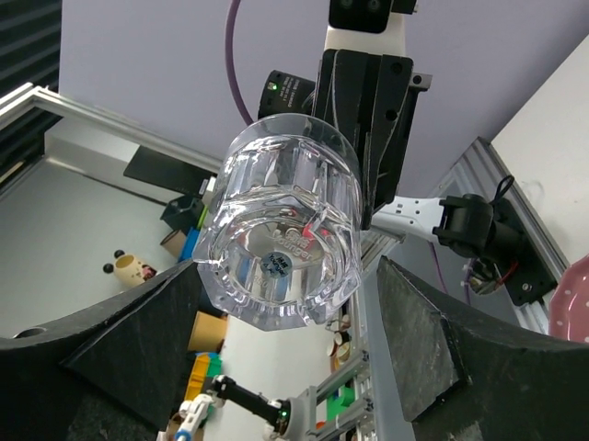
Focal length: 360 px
measured depth of point (133, 184) (centimeters) = 321.2
measured depth of point (14, 173) (centimeters) = 295.9
measured depth of point (382, 421) (centimeters) = 76.7
measured depth of point (436, 369) (centimeters) = 8.0
measured depth of point (223, 141) (centimeters) = 80.0
measured depth of point (116, 243) (centimeters) = 287.7
point (75, 97) depth (centimeters) = 75.8
